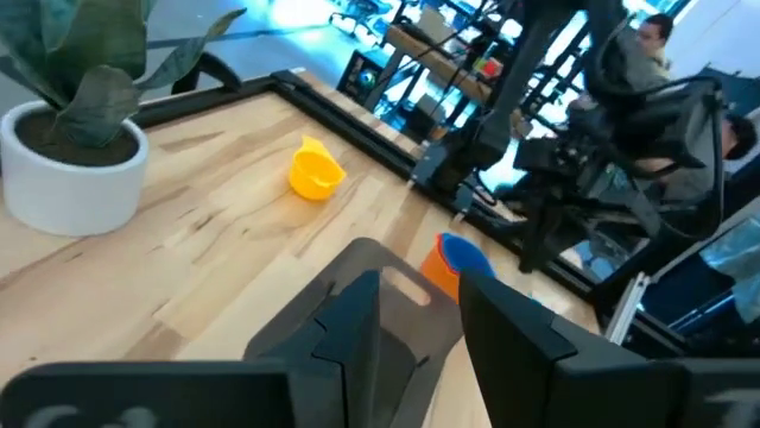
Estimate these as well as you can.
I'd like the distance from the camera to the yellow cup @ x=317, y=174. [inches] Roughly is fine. 21 in.
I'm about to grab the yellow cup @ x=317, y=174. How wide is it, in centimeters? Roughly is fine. 7 cm.
